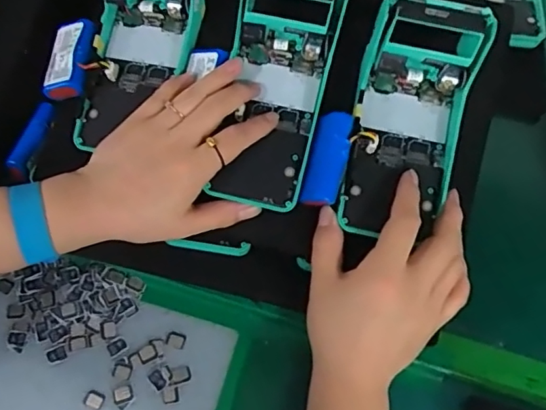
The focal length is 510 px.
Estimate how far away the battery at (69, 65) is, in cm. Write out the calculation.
Edge pixels: (78, 20), (60, 101)
Actual size ≈ 6.6 cm
Size in pixels = √((78 − 60)² + (101 − 20)²) = 83 px
Depth = focal length × actual size / size in pixels = 510 × 6.6 / 83 = 40.6 cm
